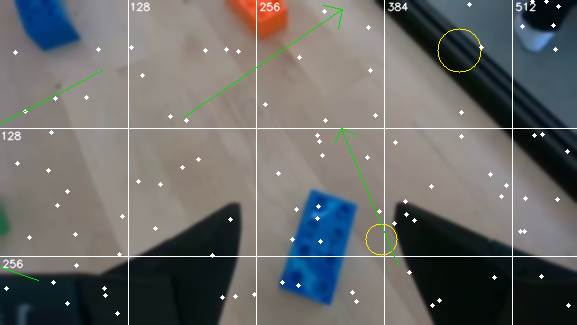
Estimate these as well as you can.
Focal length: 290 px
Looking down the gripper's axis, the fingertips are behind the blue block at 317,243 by 5.4 cm.
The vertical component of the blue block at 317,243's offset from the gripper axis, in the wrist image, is 5.3 cm down.
